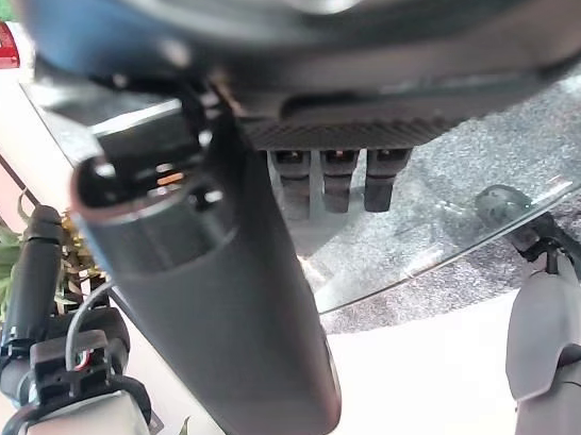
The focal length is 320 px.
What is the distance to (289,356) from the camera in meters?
0.07

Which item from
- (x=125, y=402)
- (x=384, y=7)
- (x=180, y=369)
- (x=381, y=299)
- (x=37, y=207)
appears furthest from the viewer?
(x=381, y=299)

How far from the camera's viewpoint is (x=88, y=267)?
0.28m

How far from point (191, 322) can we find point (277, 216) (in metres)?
0.03

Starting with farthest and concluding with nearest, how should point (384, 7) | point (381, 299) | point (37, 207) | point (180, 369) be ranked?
point (381, 299) > point (37, 207) > point (180, 369) > point (384, 7)

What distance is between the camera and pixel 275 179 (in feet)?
0.48

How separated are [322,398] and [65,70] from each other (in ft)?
0.29

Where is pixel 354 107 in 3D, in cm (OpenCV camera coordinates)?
(1.1, -1.9, 5.6)

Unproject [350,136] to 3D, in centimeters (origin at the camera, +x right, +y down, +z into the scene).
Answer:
(1.3, -1.7, 7.0)

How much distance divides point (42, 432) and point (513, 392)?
0.33m

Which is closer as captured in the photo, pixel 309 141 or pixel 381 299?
pixel 309 141

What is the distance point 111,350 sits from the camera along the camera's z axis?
0.676 feet

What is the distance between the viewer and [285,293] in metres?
0.07

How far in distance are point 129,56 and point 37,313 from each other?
247mm

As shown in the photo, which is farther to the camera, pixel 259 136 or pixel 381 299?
pixel 381 299

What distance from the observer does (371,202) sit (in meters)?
0.19

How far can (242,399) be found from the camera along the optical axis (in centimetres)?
7.2

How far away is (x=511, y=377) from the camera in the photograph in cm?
27.3

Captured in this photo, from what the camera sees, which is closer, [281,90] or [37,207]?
[281,90]

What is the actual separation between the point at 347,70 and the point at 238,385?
6.5 centimetres

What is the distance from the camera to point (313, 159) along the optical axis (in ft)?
0.62

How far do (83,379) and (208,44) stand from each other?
0.20 meters

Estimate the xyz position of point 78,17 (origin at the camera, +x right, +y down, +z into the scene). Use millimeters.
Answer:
(-27, -26, 44)
